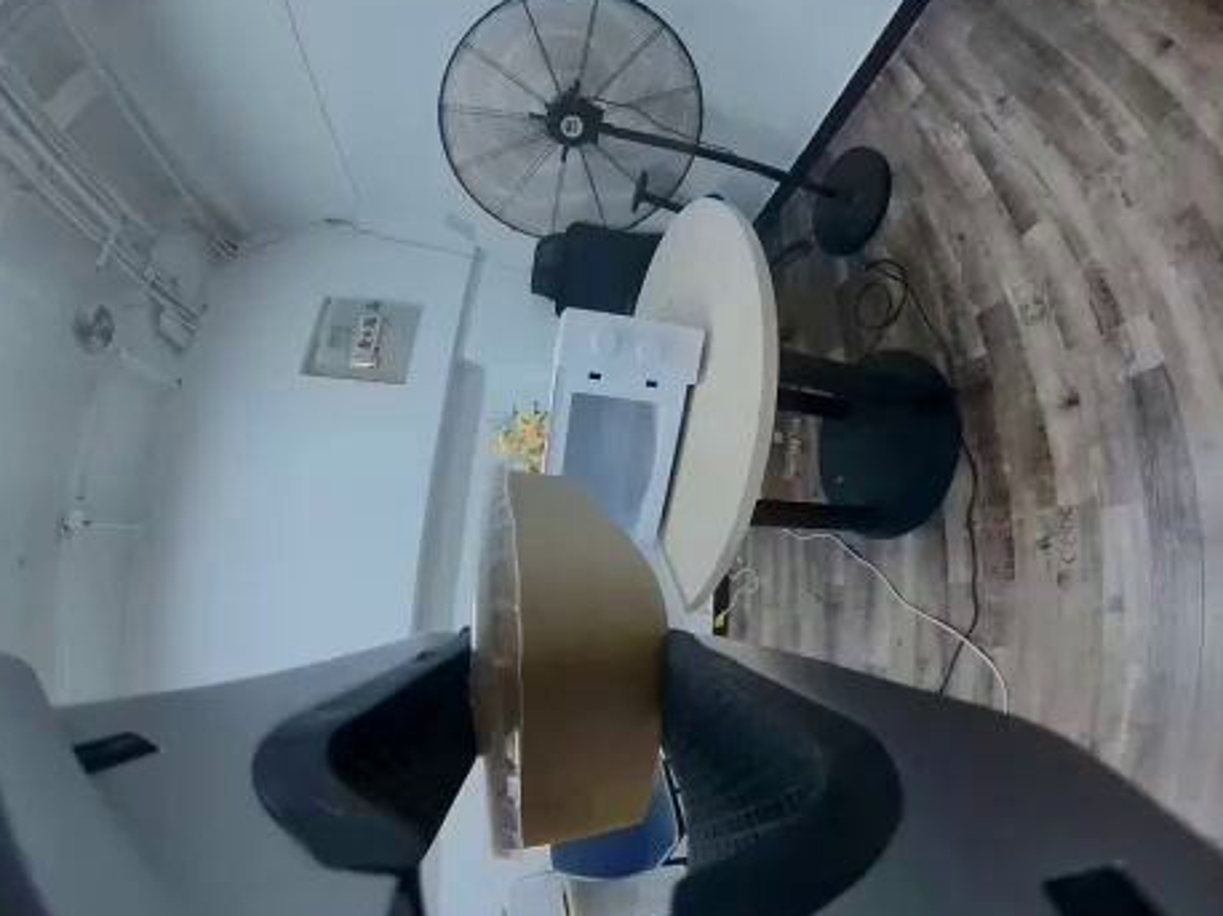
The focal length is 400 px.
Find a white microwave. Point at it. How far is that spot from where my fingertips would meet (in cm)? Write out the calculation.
Where the fingertips would meet: at (547, 622), depth ≈ 10.7 cm
White microwave: at (623, 372), depth ≈ 69.6 cm
Forward = object depth - fingertip depth = 69.6 - 10.7 = 58.9 cm
Right of the fingertips ≈ 9.7 cm
Down from the fingertips ≈ -16.0 cm
Distance = √(forward² + right² + down²) = √(58.9² + 9.7² + (-16.0)²) = 61.8 cm
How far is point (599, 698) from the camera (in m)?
0.083
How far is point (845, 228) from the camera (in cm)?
119.9
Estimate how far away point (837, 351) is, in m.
1.283
